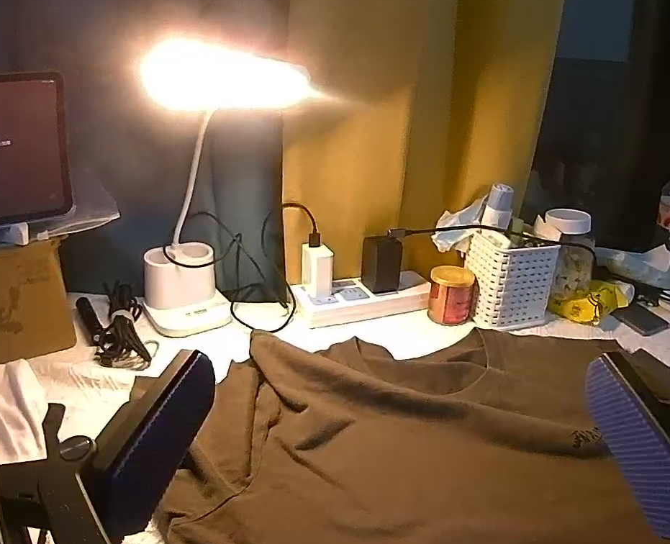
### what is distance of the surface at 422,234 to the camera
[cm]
57.7 centimetres

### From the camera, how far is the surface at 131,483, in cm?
7.3 centimetres

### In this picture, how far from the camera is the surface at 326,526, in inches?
11.0 inches

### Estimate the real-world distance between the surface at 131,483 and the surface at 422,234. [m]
0.536 metres

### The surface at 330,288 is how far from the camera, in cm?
55.3 centimetres

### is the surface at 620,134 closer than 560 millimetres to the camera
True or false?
False

